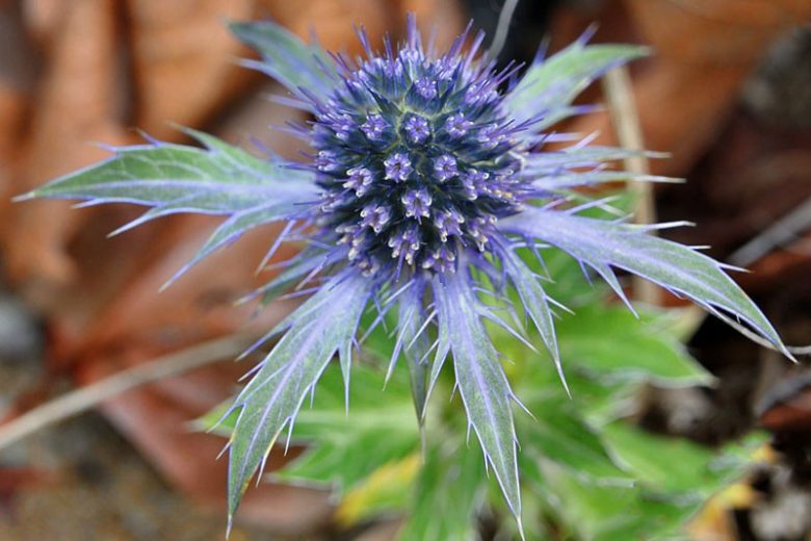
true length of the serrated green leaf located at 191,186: 3 centimeters
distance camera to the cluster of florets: 12 centimeters
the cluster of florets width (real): 2 centimeters
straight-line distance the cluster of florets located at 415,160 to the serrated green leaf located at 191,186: 2 centimeters
